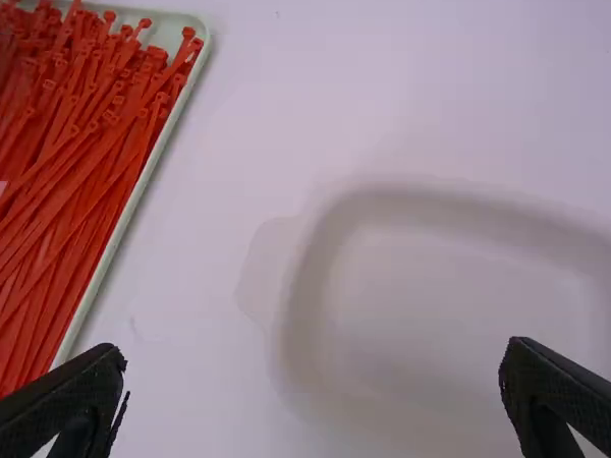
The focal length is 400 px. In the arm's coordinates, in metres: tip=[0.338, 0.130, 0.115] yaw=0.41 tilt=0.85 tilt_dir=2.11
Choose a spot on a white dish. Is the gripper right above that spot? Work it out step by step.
White dish: at (448, 295)
Going straight down, the gripper lands at: (353, 373)
Offset right in the picture ≈ 0.059 m
Offset up in the picture ≈ 0.043 m
Picture right, in the arm's axes = (cos(yaw), sin(yaw)) = (cos(0.41), sin(0.41)) = (0.917, 0.399)
Picture up, in the arm's axes = (-sin(yaw), cos(yaw)) = (-0.399, 0.917)
Move = offset right * picture right + offset up * picture up = 0.059 * (0.917, 0.399) + 0.043 * (-0.399, 0.917) = (0.037, 0.063) m
New position = tip + move = (0.338, 0.130) + (0.037, 0.063) = (0.375, 0.193) m
Length of the move = sqrt(0.037^2 + 0.063^2) = 0.073 m
Lined up (within 0.02 m)? 0.073 >= 0.02, so no
